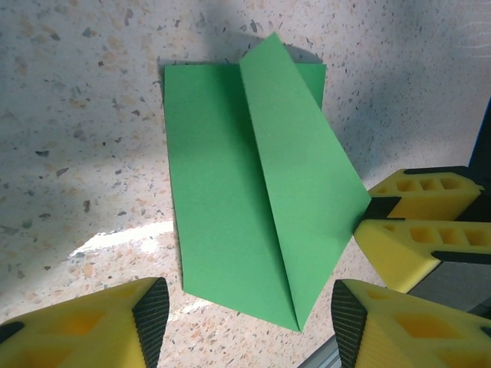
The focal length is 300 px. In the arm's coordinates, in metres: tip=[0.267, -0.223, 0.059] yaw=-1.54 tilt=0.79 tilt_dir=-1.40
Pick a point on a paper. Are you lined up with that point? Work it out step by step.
Paper: at (232, 220)
Spot straight below the gripper: (167, 234)
Gap right in the image ≈ 0.035 m
Gap up in the image ≈ -0.006 m (as if seen from straight overhead; perspective puts the point's pixel above the landing spot)
Image right, in the arm's axes = (cos(yaw), sin(yaw)) = (cos(-1.54), sin(-1.54)) = (0.031, -1.000)
Image up, in the arm's axes = (-sin(yaw), cos(yaw)) = (1.000, 0.031)
Move = gap right · image right + gap up · image up = 0.035 · (0.031, -1.000) + (-0.006) · (1.000, 0.031) = (-0.005, -0.035) m
Target = tip + move = (0.267, -0.223) + (-0.005, -0.035) = (0.262, -0.258) m
Distance to move = √((-0.005)² + (-0.035)²) = 0.035 m
Lined up (within 0.02 m)? 0.035 ≥ 0.02, so no
